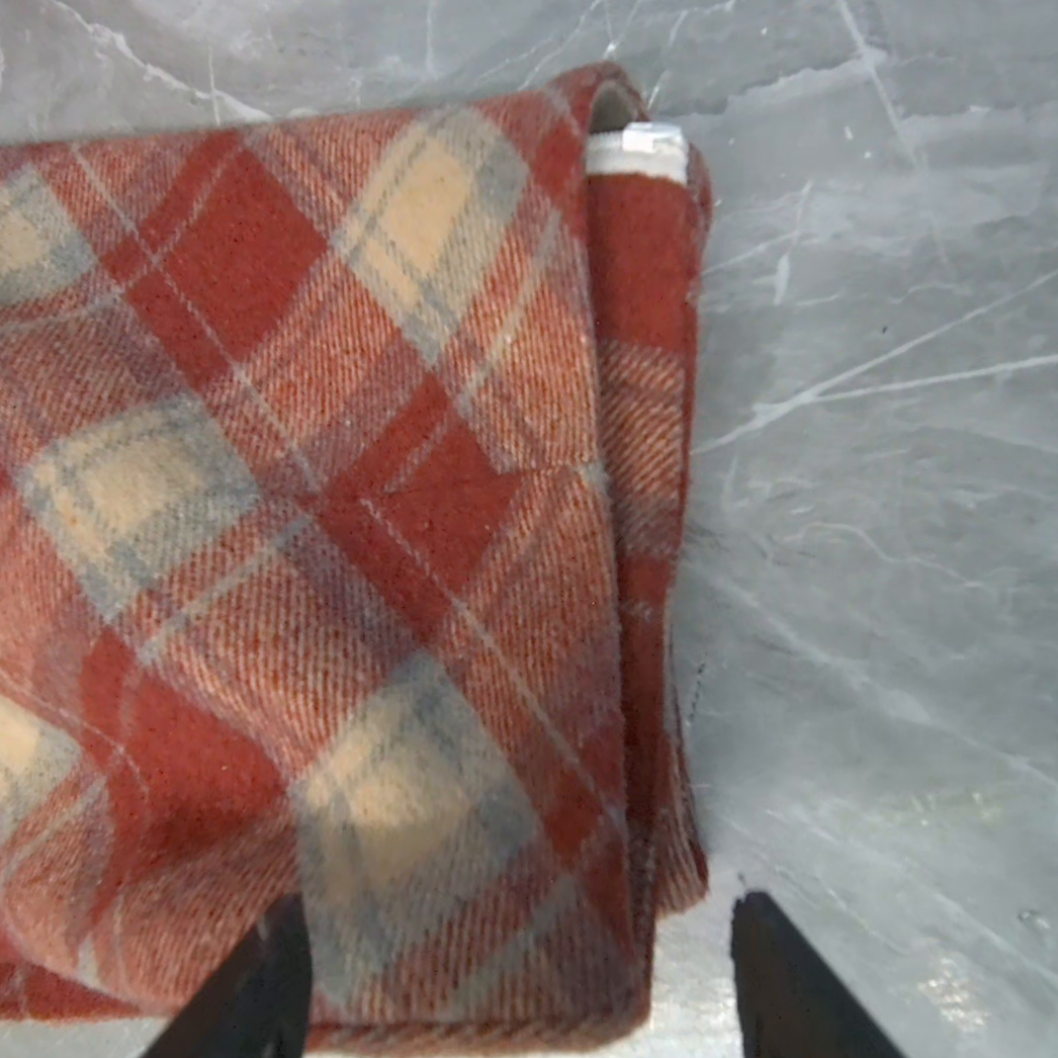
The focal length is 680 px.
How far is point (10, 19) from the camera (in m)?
0.226
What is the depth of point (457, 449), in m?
0.147
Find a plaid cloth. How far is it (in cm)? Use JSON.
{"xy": [128, 494], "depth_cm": 15.2}
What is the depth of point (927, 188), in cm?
15.8
